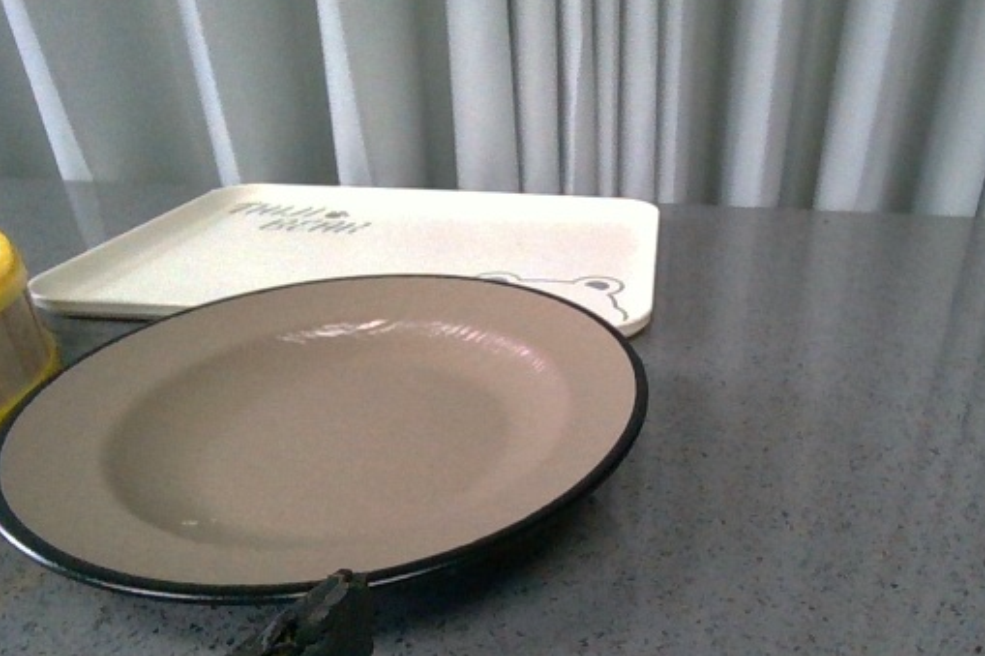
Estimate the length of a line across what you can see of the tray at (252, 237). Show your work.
True span ~ 39.3 cm
Edges: (93, 248), (655, 265)
Apparent span = sqrt((655 - 93)**2 + (265 - 248)**2) = 562 px
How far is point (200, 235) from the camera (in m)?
0.605
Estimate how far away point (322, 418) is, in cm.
32.6
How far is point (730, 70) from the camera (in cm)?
67.0
